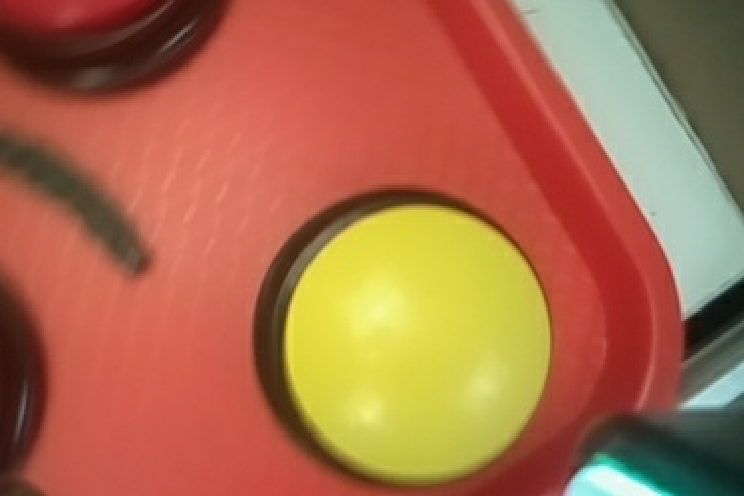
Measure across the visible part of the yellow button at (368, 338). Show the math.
Real size ≈ 8.0 cm
Edge pixels: (255, 338), (553, 338)
Size in pixels = 553 − 255 = 298 px
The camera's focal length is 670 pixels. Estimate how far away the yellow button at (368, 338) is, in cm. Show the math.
Distance = focal length × real size / size in pixels = 670 × 8.0 / 298 = 18.0 cm
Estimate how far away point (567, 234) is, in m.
0.211
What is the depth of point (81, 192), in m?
0.195
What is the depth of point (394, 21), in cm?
21.4
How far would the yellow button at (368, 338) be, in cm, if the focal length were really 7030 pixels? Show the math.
Distance = focal length × real size / size in pixels = 7030 × 8.0 / 298 = 188.7 cm
